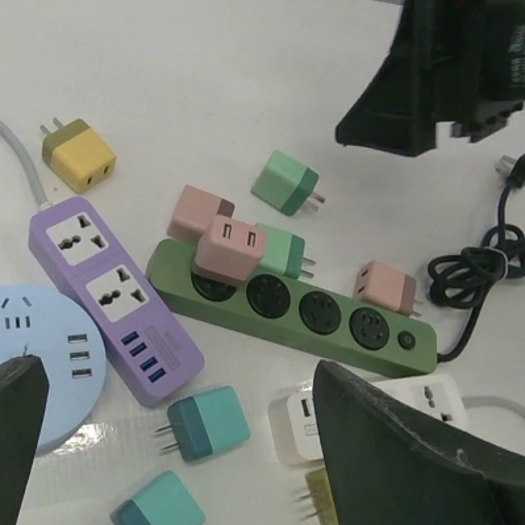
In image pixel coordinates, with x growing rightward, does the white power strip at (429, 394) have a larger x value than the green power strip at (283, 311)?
yes

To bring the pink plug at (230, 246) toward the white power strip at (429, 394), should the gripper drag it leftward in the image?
no

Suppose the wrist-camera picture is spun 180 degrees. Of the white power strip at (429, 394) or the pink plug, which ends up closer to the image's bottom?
the pink plug

